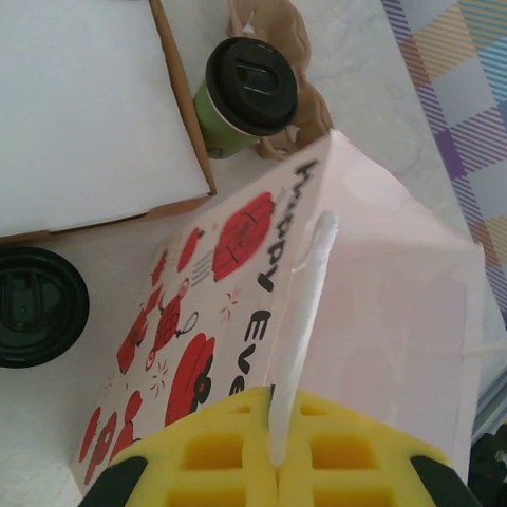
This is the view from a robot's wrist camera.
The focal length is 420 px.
what is distance of the loose black lid to the camera -> 13 inches
Please check if the takeout coffee's width goes beyond 7 inches. -> no
What depth does the camera see the takeout coffee at? -> 13 inches
